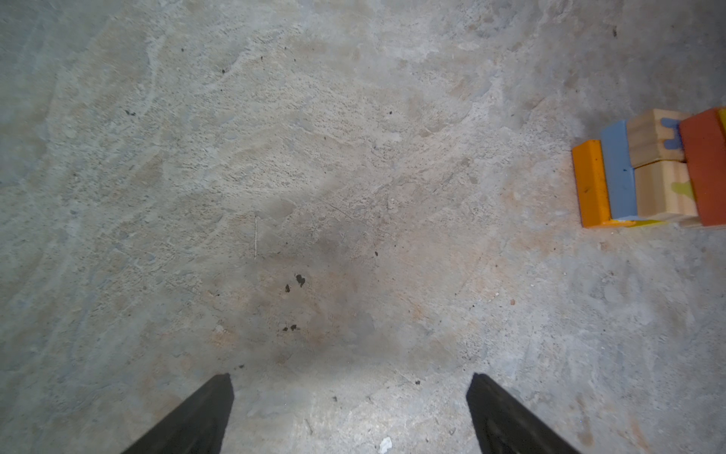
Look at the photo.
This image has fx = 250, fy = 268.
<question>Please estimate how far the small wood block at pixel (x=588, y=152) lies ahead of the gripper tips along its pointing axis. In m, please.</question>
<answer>0.127</answer>
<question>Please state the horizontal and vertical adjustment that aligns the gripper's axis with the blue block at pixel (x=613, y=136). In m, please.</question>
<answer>right 0.181, then up 0.070</answer>
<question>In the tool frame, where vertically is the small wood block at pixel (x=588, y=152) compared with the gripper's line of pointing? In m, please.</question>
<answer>up 0.060</answer>
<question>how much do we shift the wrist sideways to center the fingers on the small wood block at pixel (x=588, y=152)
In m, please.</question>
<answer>right 0.173</answer>
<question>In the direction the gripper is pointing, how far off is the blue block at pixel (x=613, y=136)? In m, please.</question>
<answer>0.121</answer>
